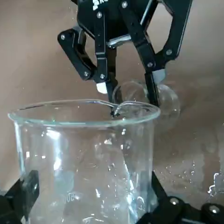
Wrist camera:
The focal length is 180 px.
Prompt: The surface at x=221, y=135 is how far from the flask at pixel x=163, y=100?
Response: About 108 mm.

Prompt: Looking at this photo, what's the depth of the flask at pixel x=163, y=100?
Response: Looks like 333 mm.

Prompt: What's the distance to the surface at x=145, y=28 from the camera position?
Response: Looks like 160 mm.

